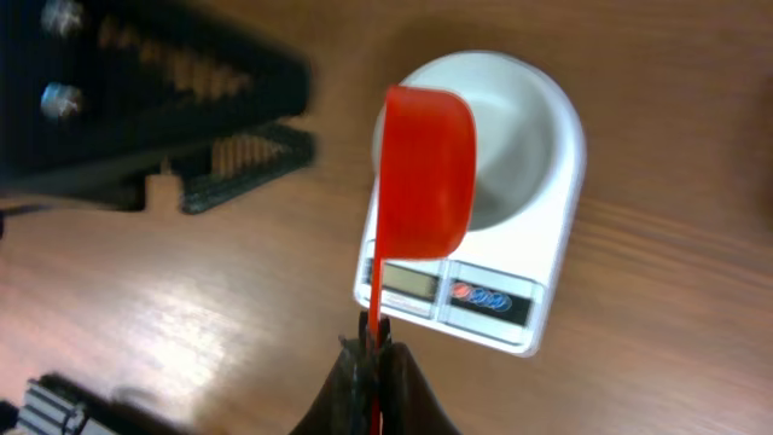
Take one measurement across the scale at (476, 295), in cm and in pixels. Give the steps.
True size ≈ 21.7 cm
Opposite edges: (472, 340), (499, 53)
Apparent size = √((499 - 472)² + (340 - 53)²) = 288 px
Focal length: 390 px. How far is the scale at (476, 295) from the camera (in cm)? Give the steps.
Distance = focal length · true size / apparent size = 390 · 21.7 / 288 = 29.4 cm
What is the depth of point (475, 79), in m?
0.277
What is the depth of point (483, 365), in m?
0.331
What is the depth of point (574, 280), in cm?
31.3
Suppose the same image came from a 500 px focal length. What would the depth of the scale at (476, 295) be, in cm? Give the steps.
Distance = focal length · true size / apparent size = 500 · 21.7 / 288 = 37.7 cm
